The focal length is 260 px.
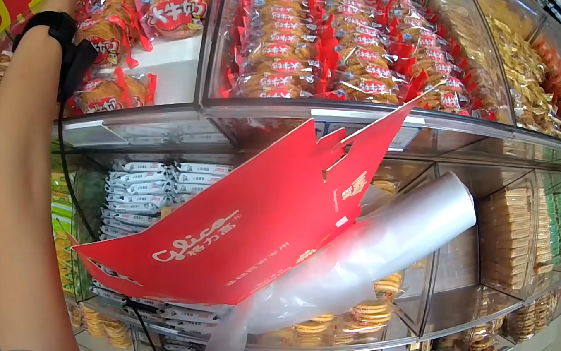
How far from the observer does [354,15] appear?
0.269 m

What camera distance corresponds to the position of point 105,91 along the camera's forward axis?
0.224m

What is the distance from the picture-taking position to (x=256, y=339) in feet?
1.645

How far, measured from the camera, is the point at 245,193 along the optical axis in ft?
0.409

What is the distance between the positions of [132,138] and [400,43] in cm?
43.8

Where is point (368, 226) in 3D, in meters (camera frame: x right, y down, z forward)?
(0.113, 0.066, 0.311)

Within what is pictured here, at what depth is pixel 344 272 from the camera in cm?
29.3

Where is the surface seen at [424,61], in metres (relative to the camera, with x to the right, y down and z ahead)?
(0.172, -0.132, 0.243)

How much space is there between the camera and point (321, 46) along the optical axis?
0.812 feet

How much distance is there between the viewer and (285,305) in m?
0.311

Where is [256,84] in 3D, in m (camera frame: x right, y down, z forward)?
(-0.023, -0.088, 0.236)

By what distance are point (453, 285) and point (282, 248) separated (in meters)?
0.542

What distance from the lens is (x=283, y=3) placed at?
0.282 metres

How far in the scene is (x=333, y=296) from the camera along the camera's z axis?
0.305 meters
